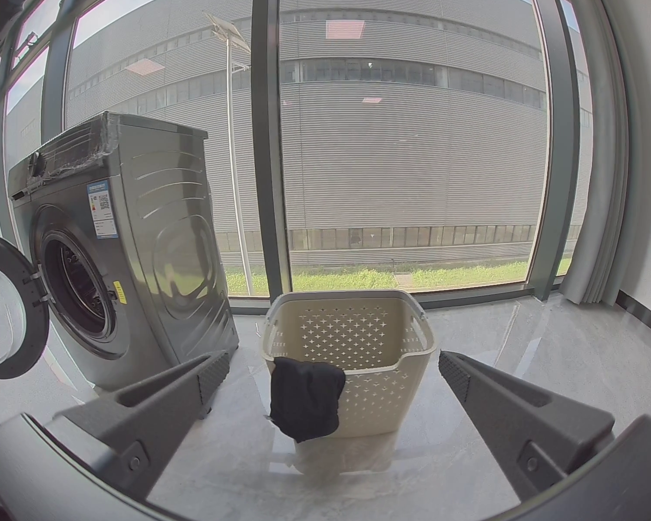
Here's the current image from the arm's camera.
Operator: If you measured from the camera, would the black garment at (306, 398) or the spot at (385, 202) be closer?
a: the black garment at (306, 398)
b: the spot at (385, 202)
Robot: a
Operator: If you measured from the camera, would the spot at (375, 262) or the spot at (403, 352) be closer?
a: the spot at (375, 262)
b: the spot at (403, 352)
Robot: b
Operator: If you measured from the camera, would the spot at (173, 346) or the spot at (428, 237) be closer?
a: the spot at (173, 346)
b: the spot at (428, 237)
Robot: a
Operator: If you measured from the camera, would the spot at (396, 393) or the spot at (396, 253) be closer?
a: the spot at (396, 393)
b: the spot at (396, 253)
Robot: a
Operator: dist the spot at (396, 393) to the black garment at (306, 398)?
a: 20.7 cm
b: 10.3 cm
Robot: a
